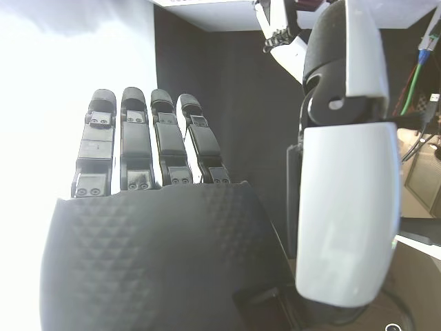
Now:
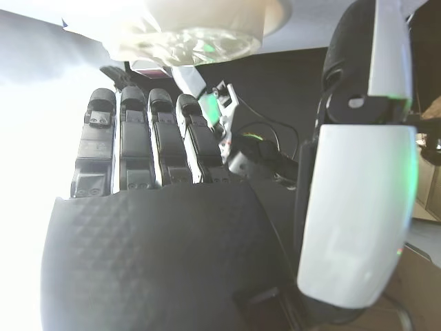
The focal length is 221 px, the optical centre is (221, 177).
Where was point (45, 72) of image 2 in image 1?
[82, 23]
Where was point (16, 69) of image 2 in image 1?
[56, 16]
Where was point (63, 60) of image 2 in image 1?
[99, 14]
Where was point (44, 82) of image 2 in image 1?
[80, 33]
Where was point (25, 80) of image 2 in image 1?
[63, 28]
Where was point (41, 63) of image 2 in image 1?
[79, 14]
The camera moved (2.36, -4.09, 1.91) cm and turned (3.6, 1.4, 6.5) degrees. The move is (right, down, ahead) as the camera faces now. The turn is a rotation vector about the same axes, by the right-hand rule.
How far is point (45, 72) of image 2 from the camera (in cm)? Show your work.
Match in image 1: (82, 23)
Lens distortion: too large to triangulate
Depth by eye: about 40.8 cm
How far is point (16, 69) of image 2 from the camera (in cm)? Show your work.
Match in image 1: (56, 16)
Lens distortion: too large to triangulate
Depth by eye: about 36.7 cm
